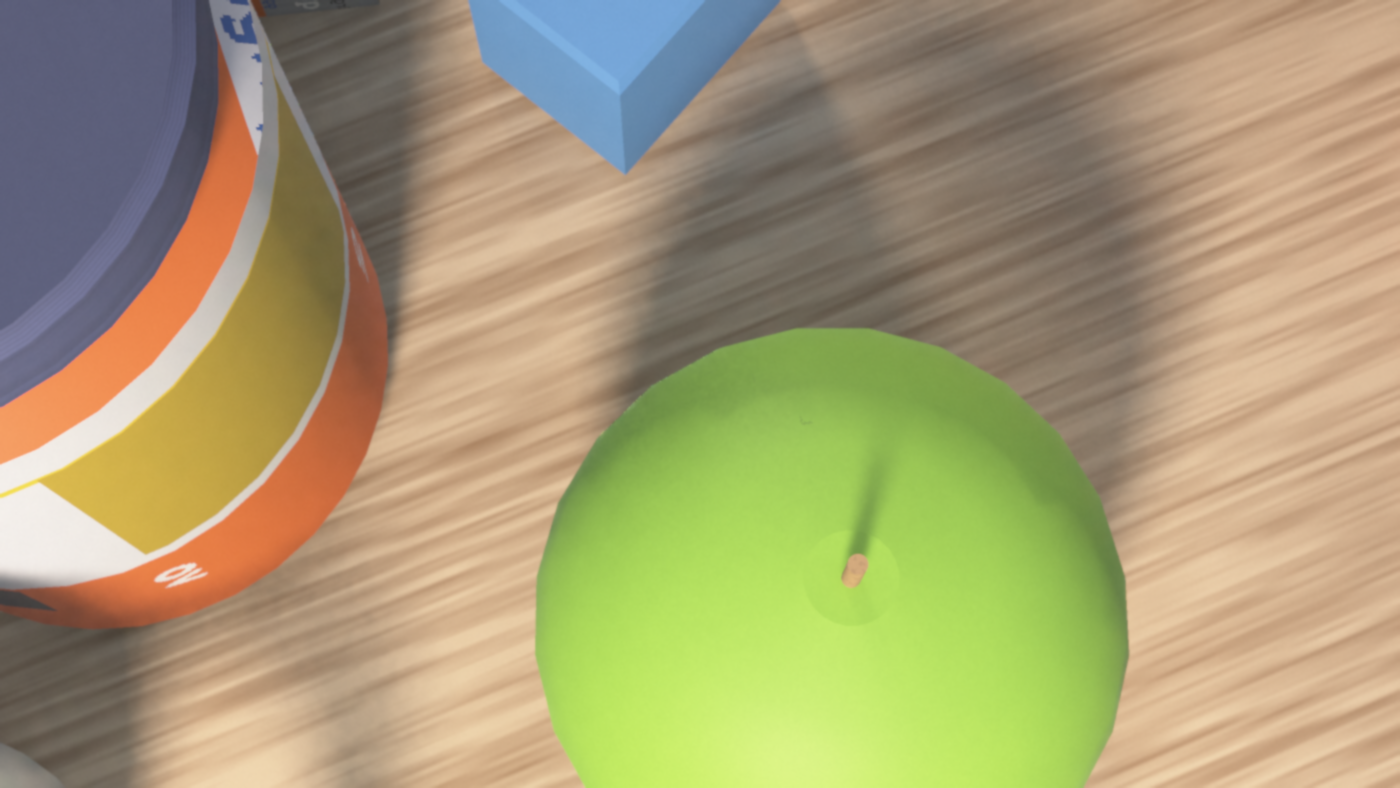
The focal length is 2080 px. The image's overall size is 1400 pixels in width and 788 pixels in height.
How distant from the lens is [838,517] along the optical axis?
0.259 metres

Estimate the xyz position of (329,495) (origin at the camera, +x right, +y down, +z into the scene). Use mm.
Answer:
(-58, 16, 323)

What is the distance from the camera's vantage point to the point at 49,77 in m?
0.215

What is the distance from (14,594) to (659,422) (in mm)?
95

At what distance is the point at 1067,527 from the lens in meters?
0.270

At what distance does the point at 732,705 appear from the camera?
0.258m

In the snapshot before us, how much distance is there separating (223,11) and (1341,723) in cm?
20.6

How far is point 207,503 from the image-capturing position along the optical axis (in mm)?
278

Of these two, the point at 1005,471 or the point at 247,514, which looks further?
the point at 247,514

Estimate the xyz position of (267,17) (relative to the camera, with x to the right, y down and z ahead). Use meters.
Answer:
(-0.074, -0.065, 0.358)

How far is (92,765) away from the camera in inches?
12.85

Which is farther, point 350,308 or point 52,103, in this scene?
point 350,308

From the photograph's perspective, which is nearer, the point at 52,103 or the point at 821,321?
the point at 52,103

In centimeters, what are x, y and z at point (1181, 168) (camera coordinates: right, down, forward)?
(8.2, -3.8, 35.2)

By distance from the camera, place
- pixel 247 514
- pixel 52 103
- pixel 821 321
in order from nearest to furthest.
pixel 52 103
pixel 247 514
pixel 821 321

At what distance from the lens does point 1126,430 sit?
0.341 meters

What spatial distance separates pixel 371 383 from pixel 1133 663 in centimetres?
12.9

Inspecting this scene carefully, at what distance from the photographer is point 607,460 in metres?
0.280

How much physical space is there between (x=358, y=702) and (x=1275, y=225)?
17.1 centimetres

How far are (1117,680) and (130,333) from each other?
0.136 meters

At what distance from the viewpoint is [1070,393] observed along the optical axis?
1.124ft

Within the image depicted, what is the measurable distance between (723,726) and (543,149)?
0.129 metres

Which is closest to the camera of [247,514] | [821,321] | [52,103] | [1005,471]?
[52,103]
